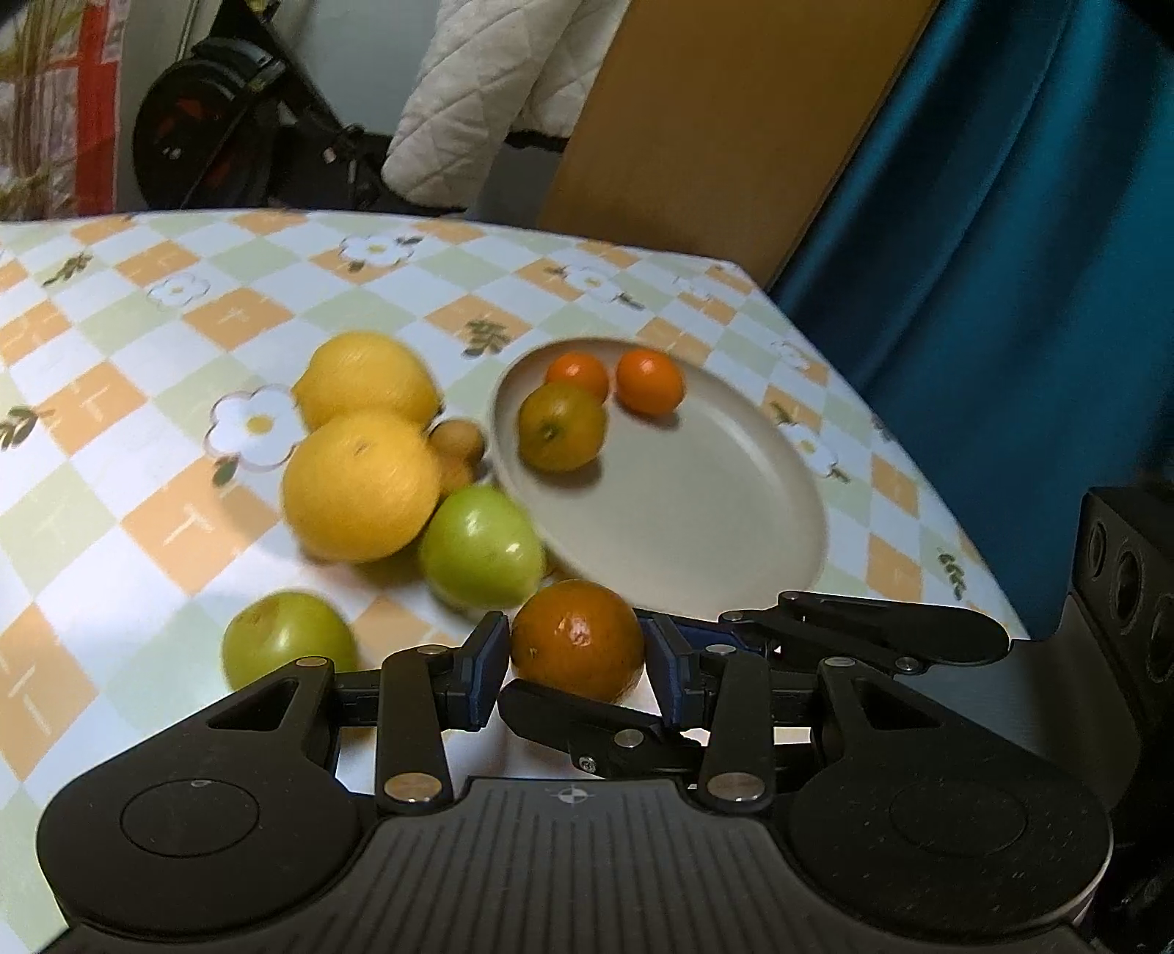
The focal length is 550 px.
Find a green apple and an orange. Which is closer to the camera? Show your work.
Green apple: at (483, 558), depth ≈ 19.1 cm
Orange: at (650, 385), depth ≈ 31.0 cm
Depths: 19.1 < 31.0
Closer to the camera: green apple
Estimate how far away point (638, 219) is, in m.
0.62
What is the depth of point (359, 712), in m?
0.09
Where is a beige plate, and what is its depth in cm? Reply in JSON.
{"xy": [698, 511], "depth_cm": 29.2}
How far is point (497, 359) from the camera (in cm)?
32.7
